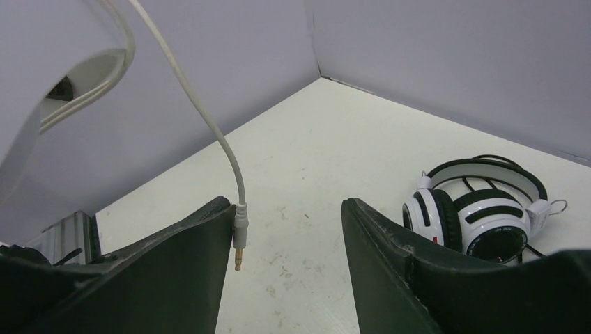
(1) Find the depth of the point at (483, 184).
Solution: 473 millimetres
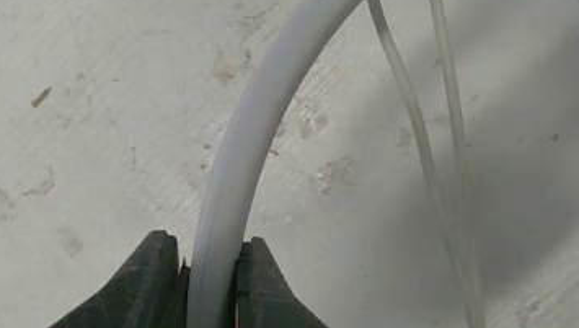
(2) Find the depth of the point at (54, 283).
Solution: 330 millimetres
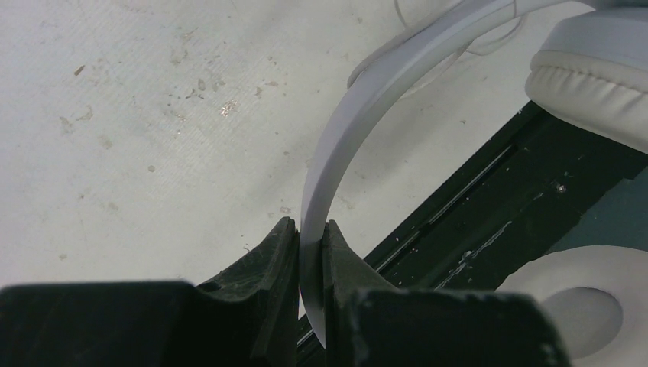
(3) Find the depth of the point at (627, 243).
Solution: 429 millimetres
